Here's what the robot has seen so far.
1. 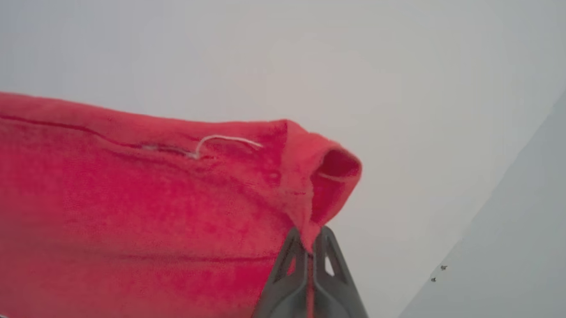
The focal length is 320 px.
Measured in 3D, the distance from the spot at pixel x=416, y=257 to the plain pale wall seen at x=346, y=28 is 13.8 inches.
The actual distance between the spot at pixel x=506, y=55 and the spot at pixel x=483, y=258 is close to 11.3 inches.
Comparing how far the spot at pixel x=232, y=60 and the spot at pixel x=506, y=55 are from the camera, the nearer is the spot at pixel x=506, y=55.
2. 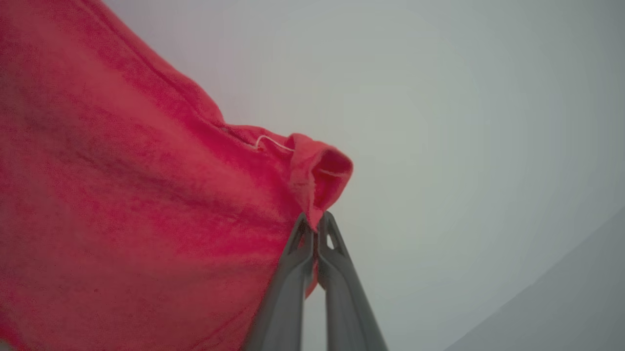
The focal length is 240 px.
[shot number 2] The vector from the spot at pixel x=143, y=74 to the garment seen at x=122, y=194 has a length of 3.1 inches.
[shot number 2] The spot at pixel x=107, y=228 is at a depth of 6.1 inches.
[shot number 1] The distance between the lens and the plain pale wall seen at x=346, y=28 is 15.4 inches.
